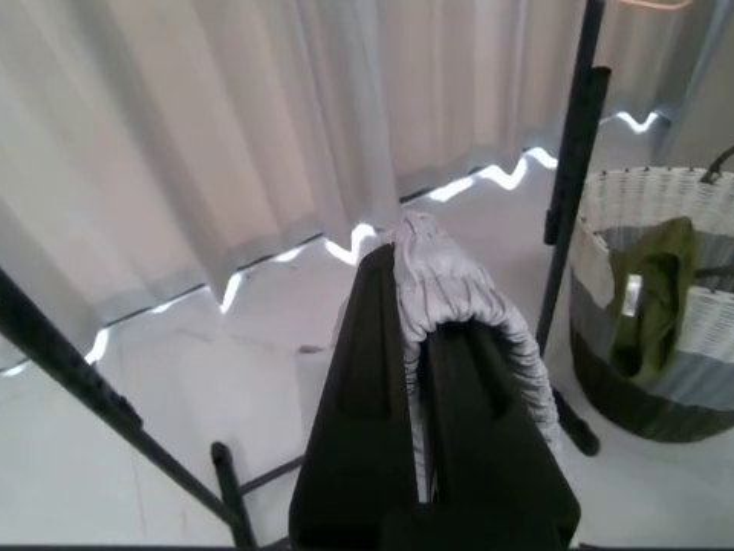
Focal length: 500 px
Q1. The surface at (0,169) — depth?
A1. In camera coordinates, the surface at (0,169) has a depth of 106.8 centimetres.

Q2. Of the surface at (598,507) and the surface at (49,211), which one is farther from the camera?
A2. Out of the surface at (49,211) and the surface at (598,507), the one further from the camera is the surface at (49,211).

Q3. How far is the surface at (600,251) from where the picture was taken?
A3. The surface at (600,251) is at a depth of 80.7 centimetres.

Q4. Estimate the camera's range to the surface at (462,236).
A4. From the lens, the surface at (462,236) is about 154.0 centimetres away.

Q5. Would the surface at (66,473) be more than 300 centimetres from the camera in this shot? Yes or no?
A5. no

Q6. Work out how far the surface at (66,473) is from the surface at (600,251).
A6. The direct distance between the surface at (66,473) and the surface at (600,251) works out to 126.7 centimetres.

Q7. What's the depth to the surface at (691,103)?
A7. The camera's distance to the surface at (691,103) comes out to 147.0 centimetres.

